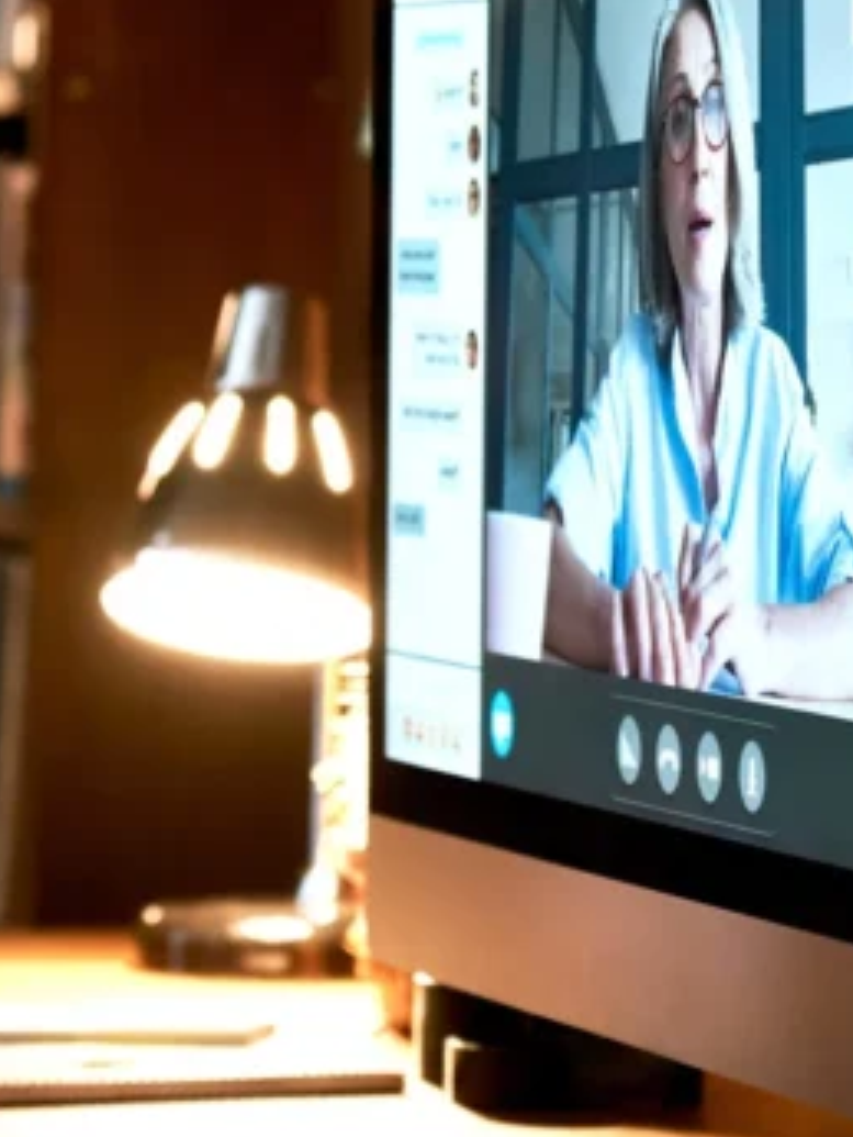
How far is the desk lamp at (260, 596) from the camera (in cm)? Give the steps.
Edges: (238, 287), (303, 953)
Actual size ≈ 31.6 cm
Size in pixels = √((303 - 238)² + (953 - 287)²) = 669 px
Focal length ≈ 5250 px
Depth = focal length · actual size / size in pixels = 5250 · 31.6 / 669 = 248.0 cm
